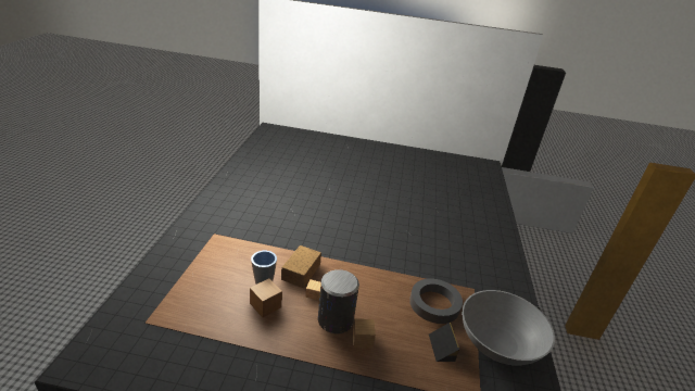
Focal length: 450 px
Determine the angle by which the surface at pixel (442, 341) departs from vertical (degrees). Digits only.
46
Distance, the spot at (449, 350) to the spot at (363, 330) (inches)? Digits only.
6.6
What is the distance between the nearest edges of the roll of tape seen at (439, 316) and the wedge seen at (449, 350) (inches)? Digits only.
1.1
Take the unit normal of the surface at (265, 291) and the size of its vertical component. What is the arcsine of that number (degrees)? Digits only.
89
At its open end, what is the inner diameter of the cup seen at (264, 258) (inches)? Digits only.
1.8
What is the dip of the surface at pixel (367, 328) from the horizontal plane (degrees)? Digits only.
1
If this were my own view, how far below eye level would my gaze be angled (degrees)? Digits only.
32
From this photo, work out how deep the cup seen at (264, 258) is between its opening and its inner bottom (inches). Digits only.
2.7
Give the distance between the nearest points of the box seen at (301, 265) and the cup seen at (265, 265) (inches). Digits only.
0.6
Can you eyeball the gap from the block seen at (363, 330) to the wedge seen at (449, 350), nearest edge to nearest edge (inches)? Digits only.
4.6
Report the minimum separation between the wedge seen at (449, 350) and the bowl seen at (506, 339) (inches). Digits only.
0.9
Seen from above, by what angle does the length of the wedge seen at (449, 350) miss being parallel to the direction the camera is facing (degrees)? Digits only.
8
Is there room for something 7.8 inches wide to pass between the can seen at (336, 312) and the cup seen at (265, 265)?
no
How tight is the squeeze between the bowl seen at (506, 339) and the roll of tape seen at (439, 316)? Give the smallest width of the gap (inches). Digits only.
0.8
